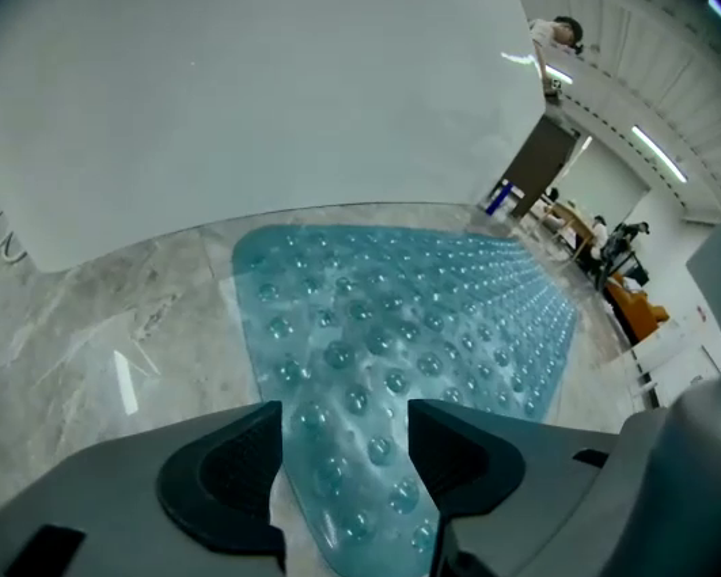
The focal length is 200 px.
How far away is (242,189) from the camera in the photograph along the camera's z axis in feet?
0.731

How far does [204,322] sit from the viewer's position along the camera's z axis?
156mm

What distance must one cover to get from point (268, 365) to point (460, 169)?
0.681 meters

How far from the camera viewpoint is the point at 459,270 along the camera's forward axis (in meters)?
0.372

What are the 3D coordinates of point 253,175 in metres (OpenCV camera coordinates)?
(-0.130, -0.142, 0.219)

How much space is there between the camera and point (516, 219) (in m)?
1.382

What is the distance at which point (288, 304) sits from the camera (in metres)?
0.198

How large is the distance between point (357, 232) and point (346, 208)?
0.257 ft

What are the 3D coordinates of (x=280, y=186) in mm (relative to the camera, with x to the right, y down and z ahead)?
(-108, -143, 258)

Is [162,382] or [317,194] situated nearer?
[162,382]

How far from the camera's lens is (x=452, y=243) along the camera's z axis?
43.9 centimetres

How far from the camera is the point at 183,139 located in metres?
0.136

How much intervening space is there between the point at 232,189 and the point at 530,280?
75.2cm

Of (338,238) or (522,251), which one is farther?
(522,251)

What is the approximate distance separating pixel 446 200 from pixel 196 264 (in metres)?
0.695

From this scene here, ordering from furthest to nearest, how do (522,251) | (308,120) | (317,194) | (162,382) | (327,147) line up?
1. (522,251)
2. (317,194)
3. (327,147)
4. (308,120)
5. (162,382)

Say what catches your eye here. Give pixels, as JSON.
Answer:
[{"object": "white tub", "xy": [245, 92]}]

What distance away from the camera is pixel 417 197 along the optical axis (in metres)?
0.511
